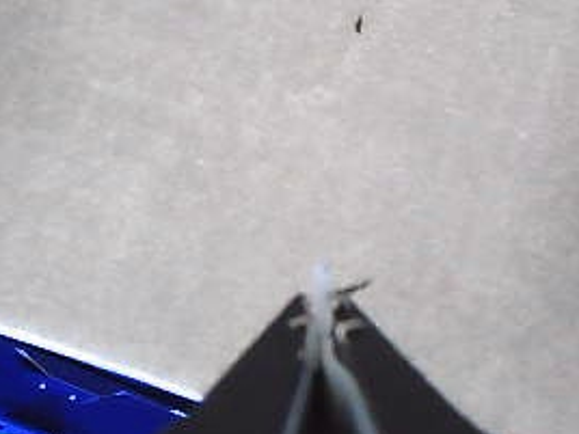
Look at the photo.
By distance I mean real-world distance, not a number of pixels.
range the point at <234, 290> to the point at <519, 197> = 3.7 inches
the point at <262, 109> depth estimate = 12.4 inches
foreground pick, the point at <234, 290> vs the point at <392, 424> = the point at <392, 424>
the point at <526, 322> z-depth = 12.0 inches
